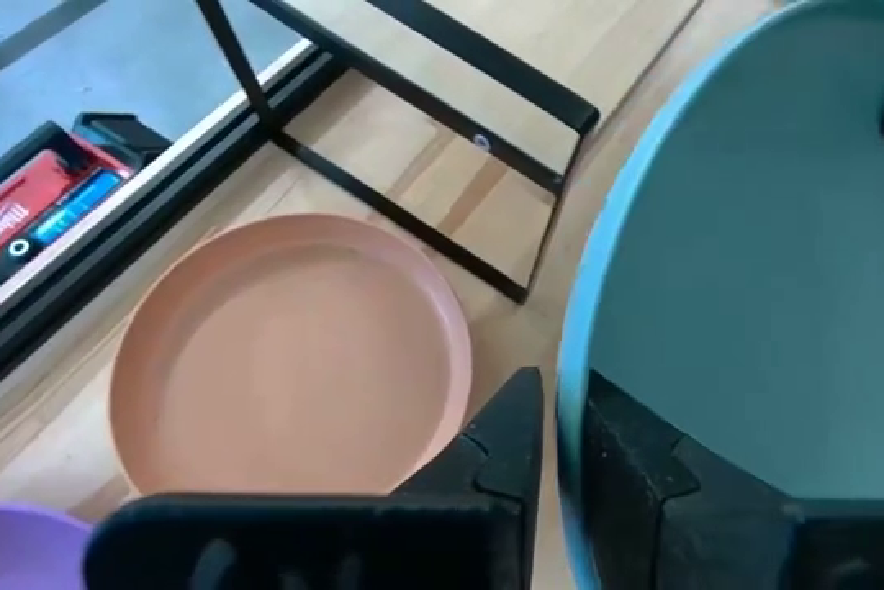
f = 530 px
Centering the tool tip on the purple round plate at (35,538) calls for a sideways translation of 233 mm left.
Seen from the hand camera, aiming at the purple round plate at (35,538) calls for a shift down.
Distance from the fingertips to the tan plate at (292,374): 236 mm.
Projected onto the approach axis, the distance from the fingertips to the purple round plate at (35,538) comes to 95 mm.
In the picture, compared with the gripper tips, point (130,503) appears lower.
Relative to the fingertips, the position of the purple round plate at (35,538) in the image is lower.
